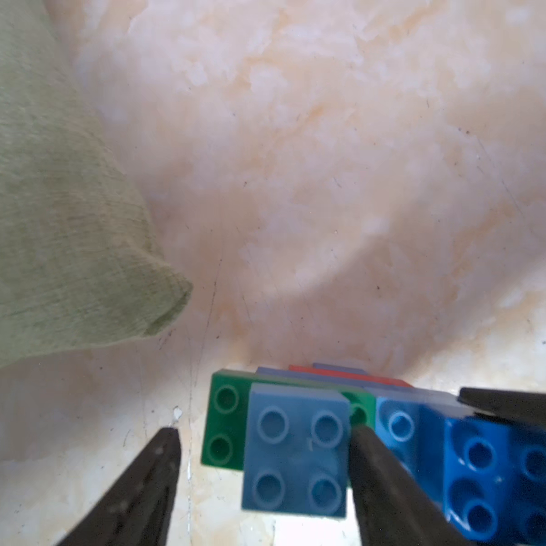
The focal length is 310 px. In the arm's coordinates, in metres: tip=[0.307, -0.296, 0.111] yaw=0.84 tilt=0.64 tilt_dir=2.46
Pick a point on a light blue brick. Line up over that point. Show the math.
Light blue brick: pixel (295, 452)
Going straight down, the gripper lands at: (263, 443)
Gap right in the image ≈ 0.009 m
Gap up in the image ≈ -0.001 m
Image right, in the arm's axes = (cos(yaw), sin(yaw)) = (cos(0.84), sin(0.84)) = (0.667, 0.745)
Image up, in the arm's axes = (-sin(yaw), cos(yaw)) = (-0.745, 0.667)
Move = gap right × image right + gap up × image up = 0.009 × (0.667, 0.745) + (-0.001) × (-0.745, 0.667) = (0.007, 0.006) m
Target = tip + move = (0.307, -0.296) + (0.007, 0.006) = (0.314, -0.290) m
Distance to move = √(0.007² + 0.006²) = 0.009 m
Lined up before moving (within 0.02 m)? 0.009 < 0.02, so yes
